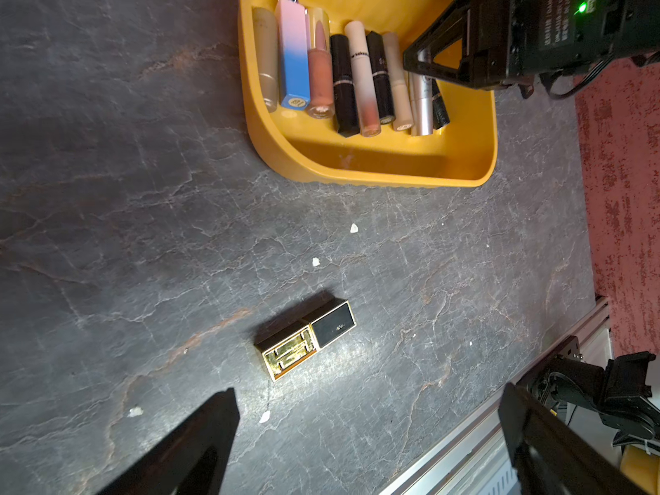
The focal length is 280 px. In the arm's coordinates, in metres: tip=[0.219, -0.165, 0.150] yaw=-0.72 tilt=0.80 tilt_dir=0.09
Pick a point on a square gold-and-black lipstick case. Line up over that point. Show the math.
Square gold-and-black lipstick case: at (291, 346)
Spot straight below the gripper: (260, 330)
Offset right in the picture ≈ 0.016 m
Offset up in the picture ≈ -0.010 m
Picture right, in the arm's axes = (cos(yaw), sin(yaw)) = (cos(-0.72), sin(-0.72)) = (0.752, -0.659)
Picture up, in the arm's axes = (-sin(yaw), cos(yaw)) = (0.659, 0.752)
Move = offset right · picture right + offset up · picture up = 0.016 · (0.752, -0.659) + (-0.010) · (0.659, 0.752) = (0.005, -0.018) m
Target = tip + move = (0.219, -0.165) + (0.005, -0.018) = (0.224, -0.183) m
Distance to move = √(0.005² + (-0.018)²) = 0.019 m
Lined up before the move (within 0.02 m)? 0.019 < 0.02, so yes
